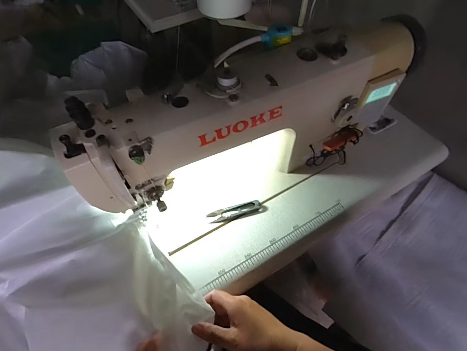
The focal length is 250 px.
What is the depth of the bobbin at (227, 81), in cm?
31.9
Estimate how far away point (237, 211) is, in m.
0.461
